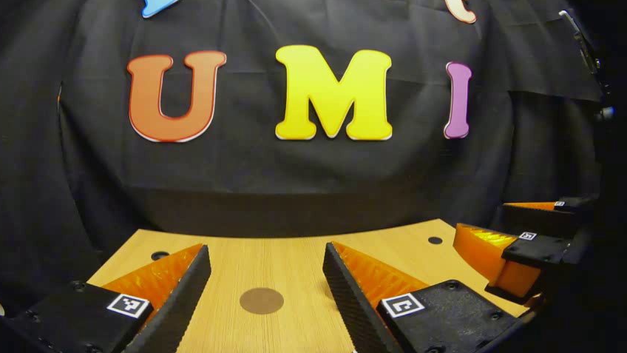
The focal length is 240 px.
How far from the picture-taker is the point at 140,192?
0.609m

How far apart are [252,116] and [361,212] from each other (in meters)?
0.481

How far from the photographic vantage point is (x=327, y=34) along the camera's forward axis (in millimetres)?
633

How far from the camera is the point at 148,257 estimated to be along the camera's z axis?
485 mm

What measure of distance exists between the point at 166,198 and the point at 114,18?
821 mm

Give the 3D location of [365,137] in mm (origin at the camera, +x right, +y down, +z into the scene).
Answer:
(164, -133, 711)

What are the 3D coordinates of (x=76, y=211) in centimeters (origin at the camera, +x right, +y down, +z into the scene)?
(-90.1, 19.9, 56.6)

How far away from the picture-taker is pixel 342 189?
2.371 feet

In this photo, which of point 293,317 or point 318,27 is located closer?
point 293,317

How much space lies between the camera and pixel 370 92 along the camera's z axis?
679 millimetres

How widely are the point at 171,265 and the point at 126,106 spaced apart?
763 millimetres

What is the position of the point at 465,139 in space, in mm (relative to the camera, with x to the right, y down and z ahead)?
(552, -128, 715)

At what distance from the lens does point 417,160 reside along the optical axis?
757 mm

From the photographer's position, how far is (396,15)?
643 millimetres

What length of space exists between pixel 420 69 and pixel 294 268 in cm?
78.7

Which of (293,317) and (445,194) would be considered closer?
(293,317)

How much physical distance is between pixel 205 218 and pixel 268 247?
0.220m

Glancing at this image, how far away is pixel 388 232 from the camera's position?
716 millimetres

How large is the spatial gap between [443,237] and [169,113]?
969 mm

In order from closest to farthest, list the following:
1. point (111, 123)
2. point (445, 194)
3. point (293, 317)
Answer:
point (293, 317)
point (111, 123)
point (445, 194)

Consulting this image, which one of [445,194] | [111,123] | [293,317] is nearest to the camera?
[293,317]

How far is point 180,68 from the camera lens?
56.9 centimetres

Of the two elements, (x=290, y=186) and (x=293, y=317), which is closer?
(x=293, y=317)
